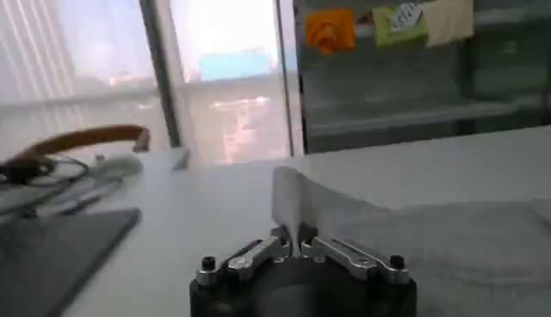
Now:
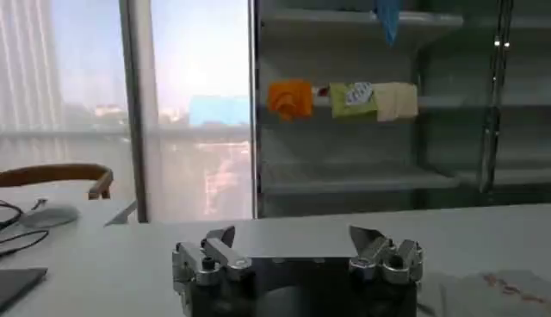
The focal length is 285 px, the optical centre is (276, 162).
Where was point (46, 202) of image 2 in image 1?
[103, 158]
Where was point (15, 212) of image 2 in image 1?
[81, 167]
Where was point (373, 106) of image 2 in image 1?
[422, 29]
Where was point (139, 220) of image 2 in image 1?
hidden
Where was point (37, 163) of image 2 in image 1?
[75, 129]
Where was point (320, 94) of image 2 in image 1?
[359, 23]
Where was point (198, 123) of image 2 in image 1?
[226, 73]
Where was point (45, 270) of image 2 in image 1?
[136, 211]
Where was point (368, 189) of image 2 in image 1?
[416, 123]
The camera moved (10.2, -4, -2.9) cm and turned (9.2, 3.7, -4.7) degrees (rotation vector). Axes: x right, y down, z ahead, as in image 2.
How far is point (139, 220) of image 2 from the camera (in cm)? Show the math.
In image 1: hidden, so can't triangulate
Depth by eye ~ 175.8 cm
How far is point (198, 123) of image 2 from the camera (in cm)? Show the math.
In image 1: (226, 73)
Lens distortion: small
Without the rotation = (226, 73) rotated by (-9.2, -3.7, 4.7) degrees = (214, 116)
Shift in x = 214 - 198 = 16 px
Pixels from centre = 214 - 276 = -62 px
Depth = (focal length * move right - pixels from centre * move ahead) / shift = (285 * 10.2 - (-62) * (-2.9)) / 16 = (2907 - 179.8) / 16 = 2727.2 / 16 = 170.4 cm
